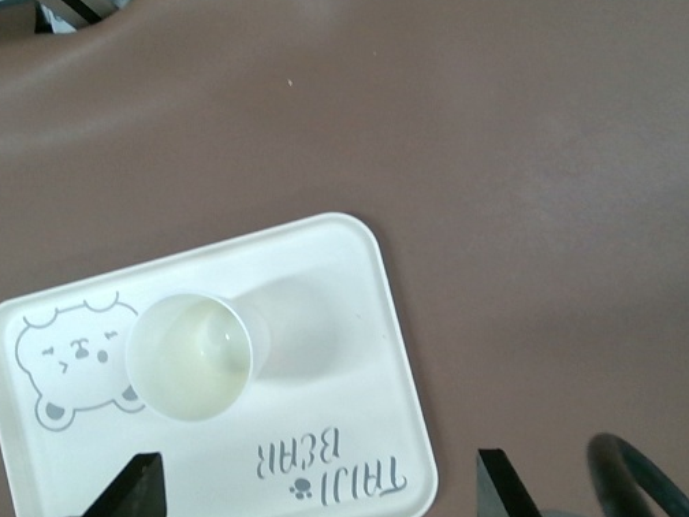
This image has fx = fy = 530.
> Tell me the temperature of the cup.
Can't tell from the photo
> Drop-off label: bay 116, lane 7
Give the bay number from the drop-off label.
Bay 116
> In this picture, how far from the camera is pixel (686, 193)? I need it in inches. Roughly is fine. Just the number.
14
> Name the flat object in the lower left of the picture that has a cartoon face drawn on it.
A tray
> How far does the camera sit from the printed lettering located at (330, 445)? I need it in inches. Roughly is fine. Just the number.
15
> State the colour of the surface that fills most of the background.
The surface is brown.
